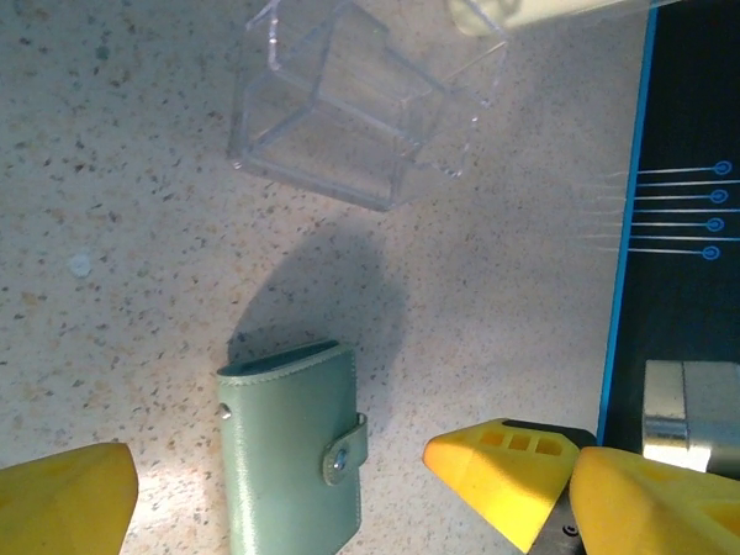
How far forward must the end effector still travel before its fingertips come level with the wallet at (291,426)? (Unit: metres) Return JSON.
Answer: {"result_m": 0.092}
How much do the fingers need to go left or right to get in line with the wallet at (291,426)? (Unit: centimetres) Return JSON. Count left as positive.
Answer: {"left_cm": 2.6}
